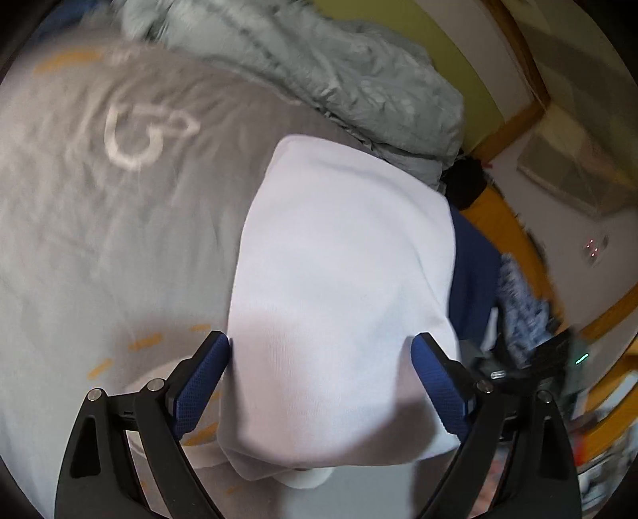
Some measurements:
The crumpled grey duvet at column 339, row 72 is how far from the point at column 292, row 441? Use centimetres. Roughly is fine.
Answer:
about 63 centimetres
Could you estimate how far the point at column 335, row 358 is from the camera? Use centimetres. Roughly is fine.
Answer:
about 11 centimetres
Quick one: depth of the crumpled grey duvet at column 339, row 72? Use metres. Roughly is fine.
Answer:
about 0.43 metres
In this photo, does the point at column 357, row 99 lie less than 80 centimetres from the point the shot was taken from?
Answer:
yes
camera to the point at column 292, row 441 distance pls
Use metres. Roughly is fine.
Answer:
about 0.09 metres
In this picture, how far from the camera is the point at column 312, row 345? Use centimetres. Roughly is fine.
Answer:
about 11 centimetres
